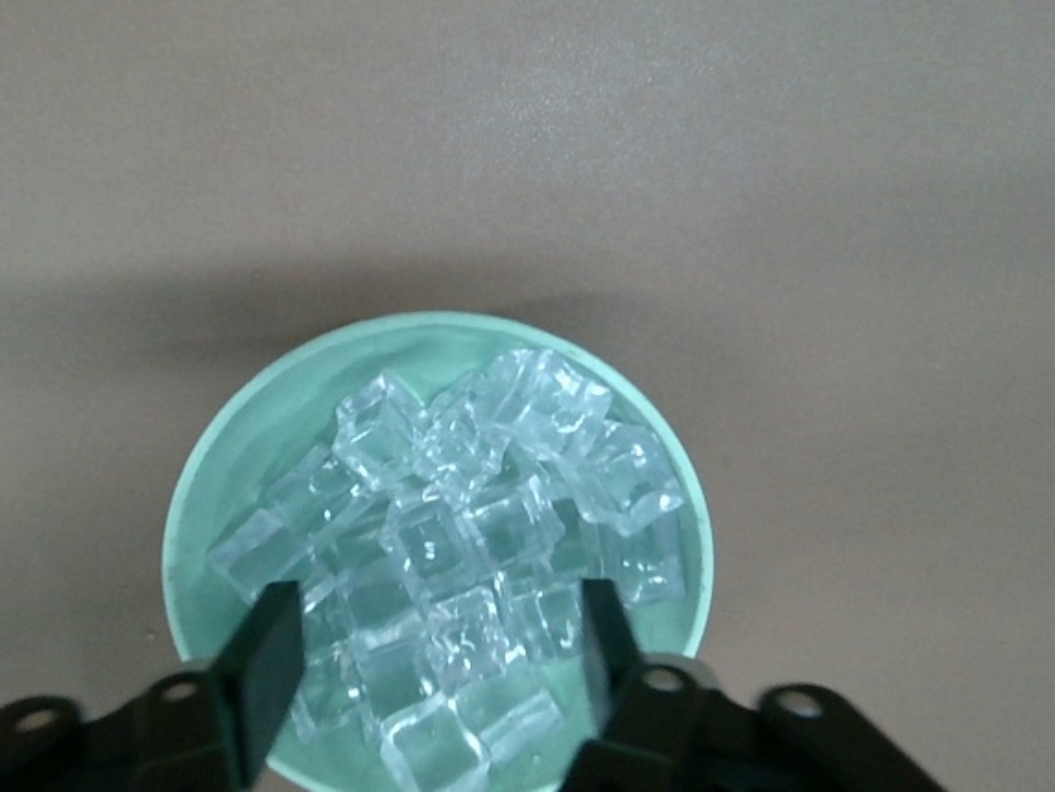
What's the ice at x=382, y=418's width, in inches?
About 1.0 in
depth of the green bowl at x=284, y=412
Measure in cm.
About 17.5 cm
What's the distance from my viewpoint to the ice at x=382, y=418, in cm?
About 17.6 cm
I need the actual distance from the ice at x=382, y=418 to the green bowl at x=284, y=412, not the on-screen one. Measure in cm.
About 2.4 cm
